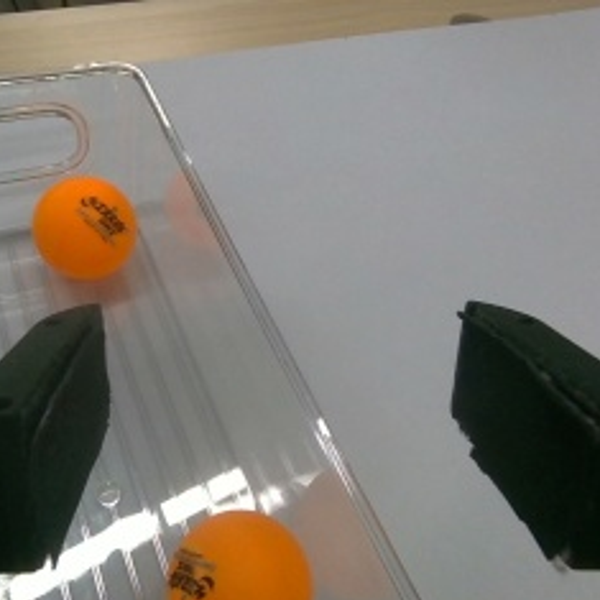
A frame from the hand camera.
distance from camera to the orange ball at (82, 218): 0.202 m
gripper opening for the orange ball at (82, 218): 0.037 m
